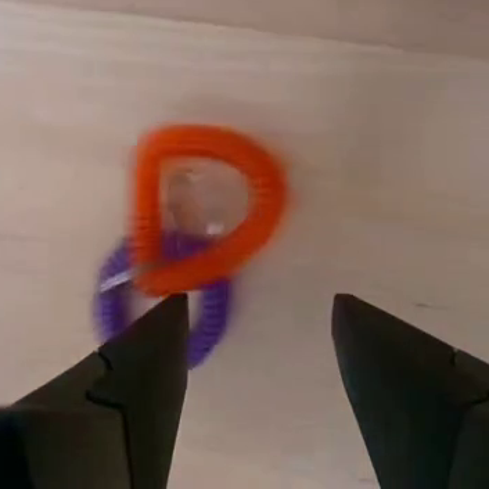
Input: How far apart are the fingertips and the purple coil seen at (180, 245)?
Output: 5 cm from the fingertips.
